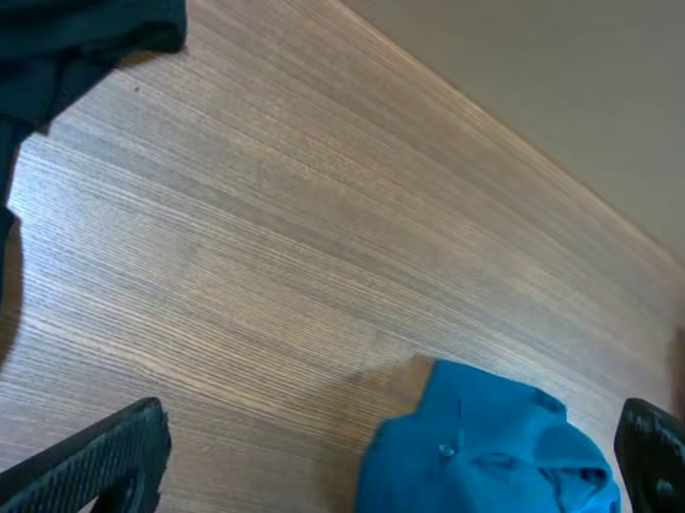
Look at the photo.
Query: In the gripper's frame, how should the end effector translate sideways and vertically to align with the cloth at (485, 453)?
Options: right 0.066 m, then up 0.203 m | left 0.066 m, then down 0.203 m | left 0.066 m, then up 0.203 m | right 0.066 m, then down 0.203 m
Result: right 0.066 m, then down 0.203 m
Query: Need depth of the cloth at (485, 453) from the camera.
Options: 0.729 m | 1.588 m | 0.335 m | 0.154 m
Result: 0.335 m
